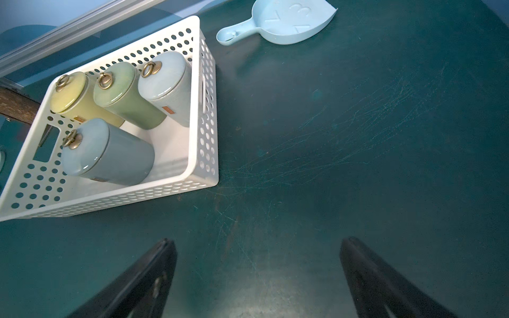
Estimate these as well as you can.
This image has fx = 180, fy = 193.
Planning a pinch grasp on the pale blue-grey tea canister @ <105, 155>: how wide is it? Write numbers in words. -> Eight centimetres
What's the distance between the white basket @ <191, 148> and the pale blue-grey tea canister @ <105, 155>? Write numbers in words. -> Fourteen centimetres
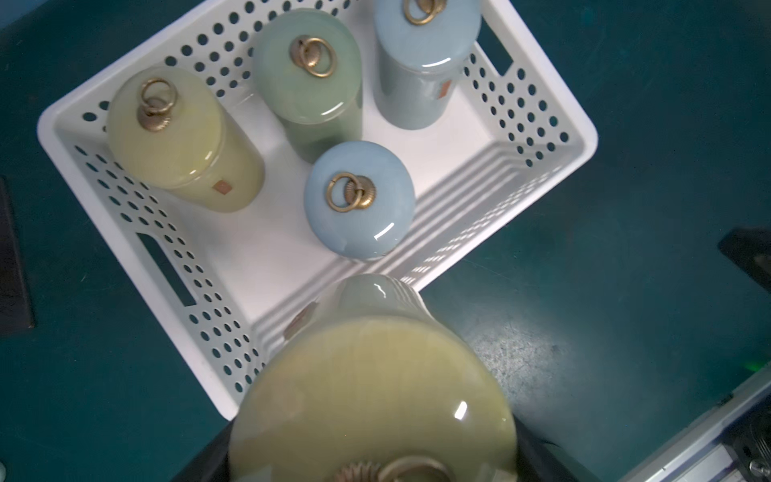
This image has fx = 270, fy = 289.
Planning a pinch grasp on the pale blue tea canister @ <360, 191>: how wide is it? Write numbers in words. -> Eight centimetres
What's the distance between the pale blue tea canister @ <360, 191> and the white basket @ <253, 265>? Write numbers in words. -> Fifteen centimetres
